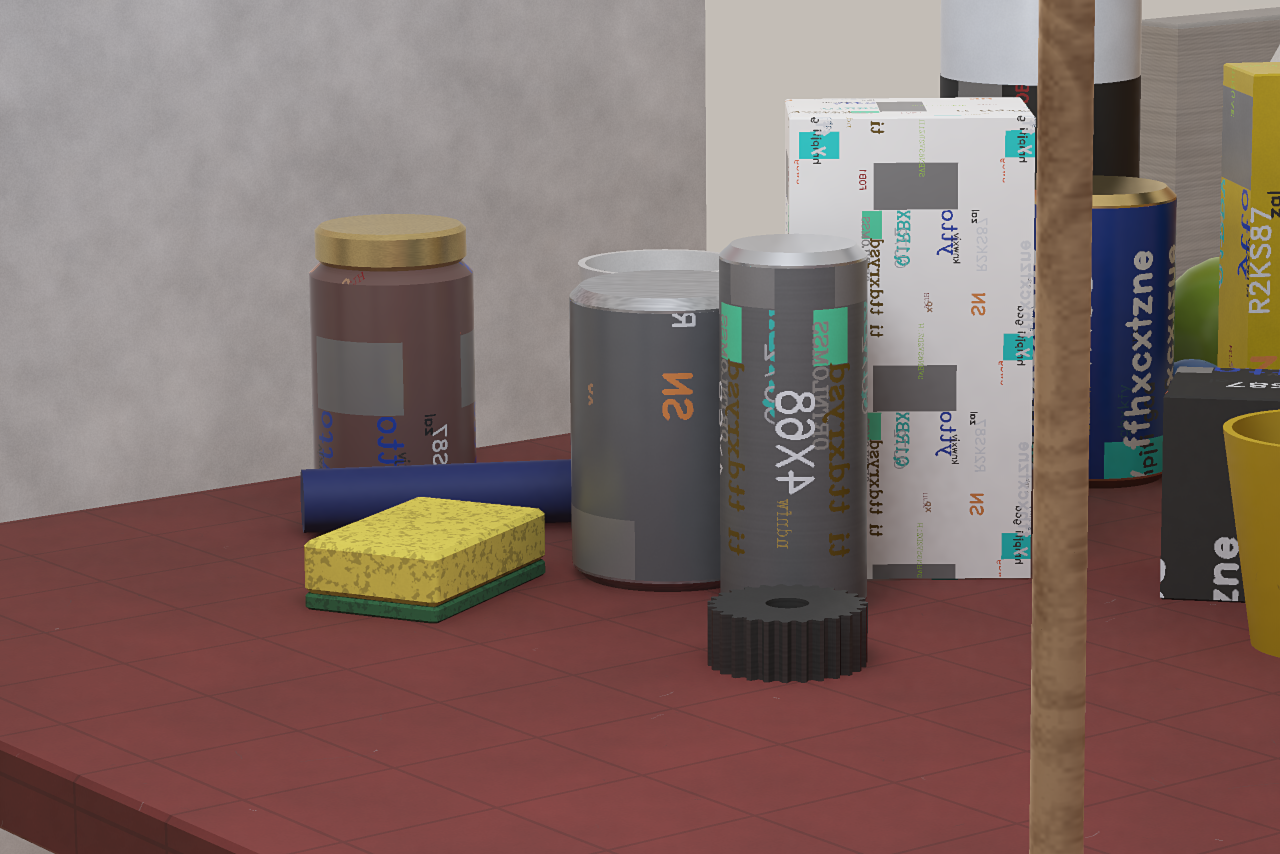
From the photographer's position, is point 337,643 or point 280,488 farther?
point 280,488

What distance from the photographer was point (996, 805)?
1.22 m

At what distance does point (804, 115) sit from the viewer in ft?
4.84

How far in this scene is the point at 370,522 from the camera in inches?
58.80

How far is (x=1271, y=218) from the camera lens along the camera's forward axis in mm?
1539

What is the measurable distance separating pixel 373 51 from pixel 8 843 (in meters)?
0.44

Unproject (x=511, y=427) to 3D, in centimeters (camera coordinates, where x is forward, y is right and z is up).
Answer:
(213.3, -6.8, 0.0)

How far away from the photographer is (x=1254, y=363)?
1.55 metres

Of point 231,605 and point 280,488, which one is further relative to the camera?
point 280,488

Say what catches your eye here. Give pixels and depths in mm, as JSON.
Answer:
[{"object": "jar", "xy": [392, 342], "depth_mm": 1635}, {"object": "can", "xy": [646, 430], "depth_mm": 1476}]

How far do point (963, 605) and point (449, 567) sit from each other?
18.8cm

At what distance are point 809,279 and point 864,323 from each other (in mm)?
33

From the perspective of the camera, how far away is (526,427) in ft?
7.02

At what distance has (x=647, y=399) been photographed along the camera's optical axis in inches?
58.01

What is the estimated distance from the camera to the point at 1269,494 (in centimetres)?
137.2

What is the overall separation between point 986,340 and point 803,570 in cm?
12.0

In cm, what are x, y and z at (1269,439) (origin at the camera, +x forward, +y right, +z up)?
(142.1, 22.2, -0.4)
